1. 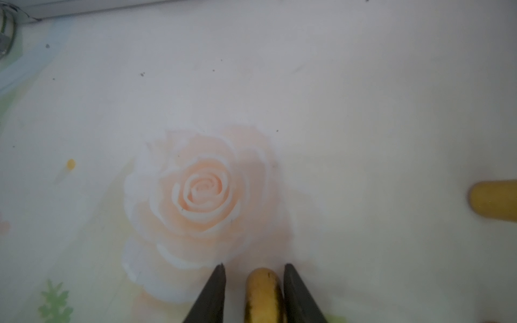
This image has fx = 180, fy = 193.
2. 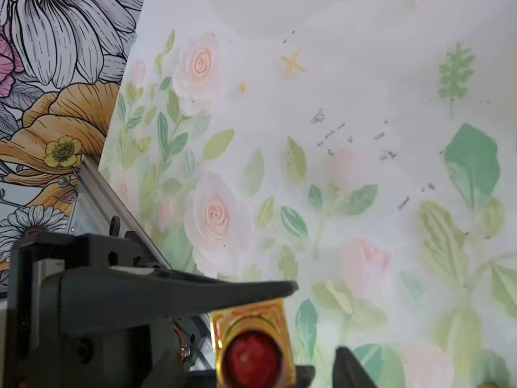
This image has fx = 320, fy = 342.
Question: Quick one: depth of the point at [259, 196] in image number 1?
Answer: 4.0 in

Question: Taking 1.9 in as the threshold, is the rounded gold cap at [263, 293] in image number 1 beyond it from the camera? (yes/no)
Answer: Yes

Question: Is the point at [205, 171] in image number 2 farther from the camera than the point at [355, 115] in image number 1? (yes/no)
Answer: Yes

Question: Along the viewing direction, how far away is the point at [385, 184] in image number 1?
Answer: 3.8 in

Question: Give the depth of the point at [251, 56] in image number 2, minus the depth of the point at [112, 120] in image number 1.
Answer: 9.1 in

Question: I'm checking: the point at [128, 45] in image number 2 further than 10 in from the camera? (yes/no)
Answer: Yes

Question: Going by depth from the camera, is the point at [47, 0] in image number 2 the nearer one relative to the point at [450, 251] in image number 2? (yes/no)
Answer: No

